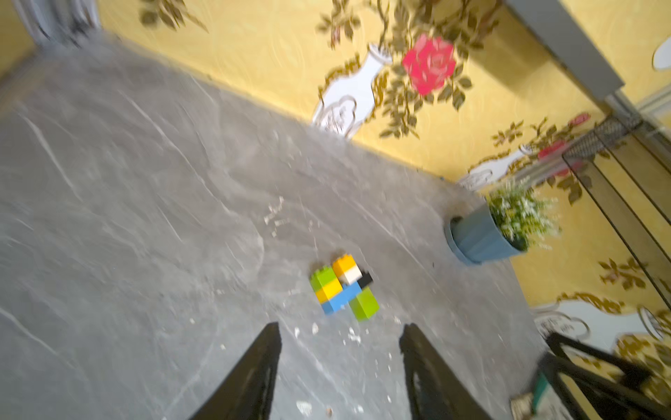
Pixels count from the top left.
With respect to the gripper tips, the lateral displacement of the yellow lego brick seen at <332, 289> is 0.008m left.
The side of the gripper that the green brick seen at <364, 305> is on is the right.
For the fingertips to be even with the green brick seen at <364, 305>, the arm must advance 0.218m.
